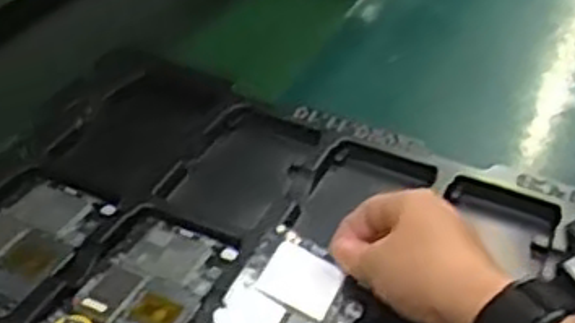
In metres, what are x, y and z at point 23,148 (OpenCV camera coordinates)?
(-0.179, -0.009, 0.641)

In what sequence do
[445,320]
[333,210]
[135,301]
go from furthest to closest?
[333,210], [135,301], [445,320]

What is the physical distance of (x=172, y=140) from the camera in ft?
2.257

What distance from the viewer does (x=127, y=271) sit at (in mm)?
558

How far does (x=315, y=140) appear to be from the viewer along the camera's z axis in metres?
0.702

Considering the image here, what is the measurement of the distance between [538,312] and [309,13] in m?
0.716

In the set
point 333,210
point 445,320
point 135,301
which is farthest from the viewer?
point 333,210

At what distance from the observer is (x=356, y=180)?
679 millimetres

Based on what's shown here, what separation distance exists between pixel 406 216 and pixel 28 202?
24.1 centimetres

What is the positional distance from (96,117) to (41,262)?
6.49 inches

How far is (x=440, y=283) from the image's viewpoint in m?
0.464

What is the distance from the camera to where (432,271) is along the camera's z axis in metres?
0.470

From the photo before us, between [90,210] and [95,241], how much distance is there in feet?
0.104

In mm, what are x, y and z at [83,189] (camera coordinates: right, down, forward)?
(-135, 19, 632)

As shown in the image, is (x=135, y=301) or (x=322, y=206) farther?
(x=322, y=206)

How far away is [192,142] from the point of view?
69.3cm

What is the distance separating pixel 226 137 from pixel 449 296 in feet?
0.966

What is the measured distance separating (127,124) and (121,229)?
0.414 feet

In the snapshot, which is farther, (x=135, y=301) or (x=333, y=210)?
(x=333, y=210)

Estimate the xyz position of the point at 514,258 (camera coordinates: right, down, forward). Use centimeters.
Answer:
(15.2, 6.6, 67.1)

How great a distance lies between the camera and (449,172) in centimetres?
67.7

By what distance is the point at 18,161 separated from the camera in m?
0.632
